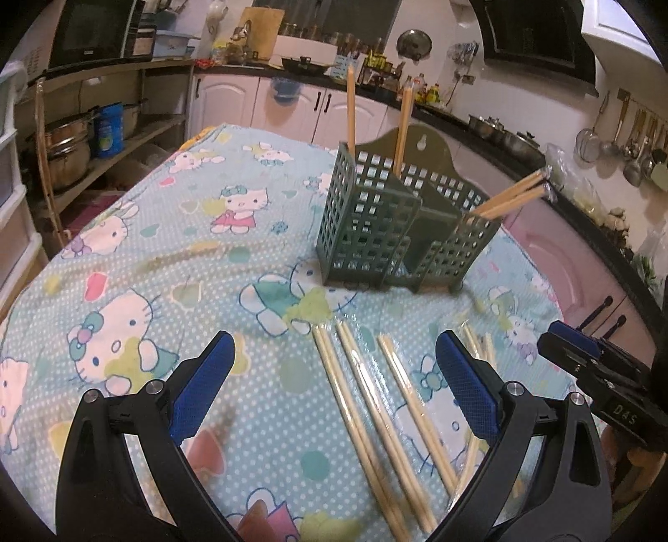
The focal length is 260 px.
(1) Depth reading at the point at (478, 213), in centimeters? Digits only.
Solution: 24.8
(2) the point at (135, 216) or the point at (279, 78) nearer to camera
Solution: point at (135, 216)
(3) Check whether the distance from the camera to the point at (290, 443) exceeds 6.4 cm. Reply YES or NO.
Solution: YES
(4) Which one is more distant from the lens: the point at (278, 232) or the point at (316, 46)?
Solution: point at (316, 46)
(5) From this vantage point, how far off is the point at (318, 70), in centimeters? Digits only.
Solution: 127.0
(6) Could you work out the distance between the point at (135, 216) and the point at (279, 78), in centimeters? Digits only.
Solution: 140.4
